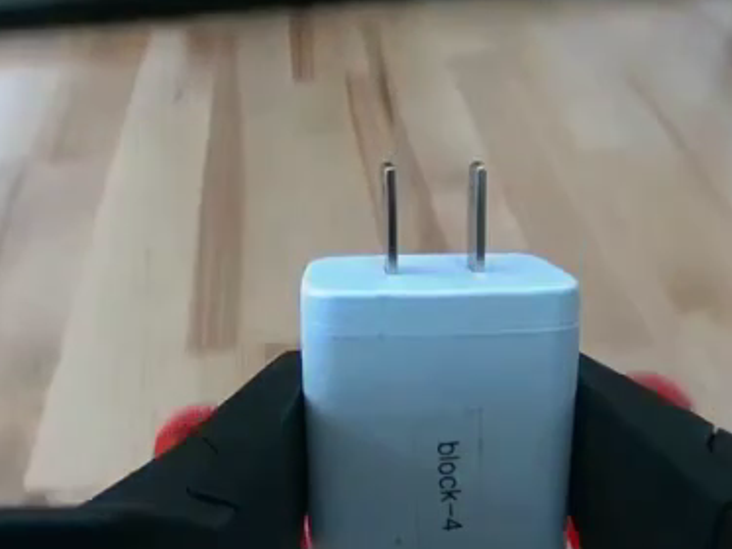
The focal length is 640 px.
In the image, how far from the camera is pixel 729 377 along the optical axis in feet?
0.659

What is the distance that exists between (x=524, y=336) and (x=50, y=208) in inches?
10.02

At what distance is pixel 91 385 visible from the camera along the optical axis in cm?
21.2

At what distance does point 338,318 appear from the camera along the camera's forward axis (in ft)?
0.261

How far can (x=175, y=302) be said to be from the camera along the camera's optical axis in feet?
0.773

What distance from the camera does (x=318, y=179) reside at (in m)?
0.283

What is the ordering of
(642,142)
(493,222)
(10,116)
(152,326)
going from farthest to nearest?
(10,116) → (642,142) → (493,222) → (152,326)

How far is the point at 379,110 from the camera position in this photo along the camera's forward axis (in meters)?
0.320

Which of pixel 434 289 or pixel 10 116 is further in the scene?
pixel 10 116

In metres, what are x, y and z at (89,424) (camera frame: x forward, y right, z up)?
(0.201, -0.086, -0.047)

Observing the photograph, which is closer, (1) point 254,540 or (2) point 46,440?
(1) point 254,540

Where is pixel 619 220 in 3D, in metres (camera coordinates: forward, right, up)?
(0.256, 0.103, 0.022)

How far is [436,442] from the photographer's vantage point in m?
0.081

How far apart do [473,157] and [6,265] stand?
0.661 ft

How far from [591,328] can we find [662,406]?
14.3 cm

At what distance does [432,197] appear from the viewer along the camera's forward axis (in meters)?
0.271

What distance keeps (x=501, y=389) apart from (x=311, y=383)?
0.024 meters
